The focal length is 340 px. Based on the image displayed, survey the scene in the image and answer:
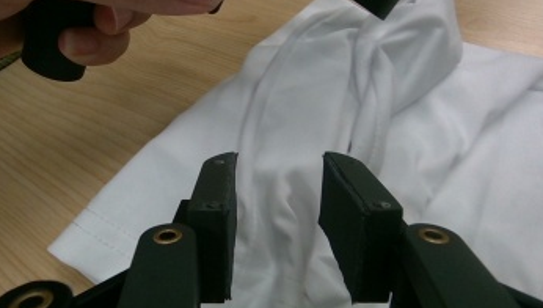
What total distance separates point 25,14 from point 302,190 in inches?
4.92

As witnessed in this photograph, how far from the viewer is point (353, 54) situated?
0.527ft

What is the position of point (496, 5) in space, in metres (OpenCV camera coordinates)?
(0.147, -0.097, 0.233)

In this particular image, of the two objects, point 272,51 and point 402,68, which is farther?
point 272,51

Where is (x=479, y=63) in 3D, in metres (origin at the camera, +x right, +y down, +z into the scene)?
(0.118, -0.051, 0.201)

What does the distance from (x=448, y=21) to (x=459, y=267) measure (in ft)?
0.45

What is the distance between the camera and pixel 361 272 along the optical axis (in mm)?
76

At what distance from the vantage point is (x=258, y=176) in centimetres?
14.7

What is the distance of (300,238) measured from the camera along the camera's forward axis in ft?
0.45

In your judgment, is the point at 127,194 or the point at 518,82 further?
the point at 518,82

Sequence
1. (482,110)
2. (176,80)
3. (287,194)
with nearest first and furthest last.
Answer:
1. (287,194)
2. (482,110)
3. (176,80)

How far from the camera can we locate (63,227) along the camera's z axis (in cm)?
15.3

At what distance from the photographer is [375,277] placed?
7.7 centimetres

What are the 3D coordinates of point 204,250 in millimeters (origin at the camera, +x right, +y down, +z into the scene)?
(-15, 21, 73)

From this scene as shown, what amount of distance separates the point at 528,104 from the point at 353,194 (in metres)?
0.15

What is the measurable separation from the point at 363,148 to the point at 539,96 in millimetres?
114

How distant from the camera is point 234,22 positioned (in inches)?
9.37

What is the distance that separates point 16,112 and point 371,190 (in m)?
0.22

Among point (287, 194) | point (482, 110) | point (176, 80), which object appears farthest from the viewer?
point (176, 80)

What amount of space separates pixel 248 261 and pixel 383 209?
81mm

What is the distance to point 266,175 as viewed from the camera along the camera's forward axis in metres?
0.15

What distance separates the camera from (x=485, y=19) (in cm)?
22.5

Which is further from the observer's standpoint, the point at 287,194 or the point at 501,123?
the point at 501,123
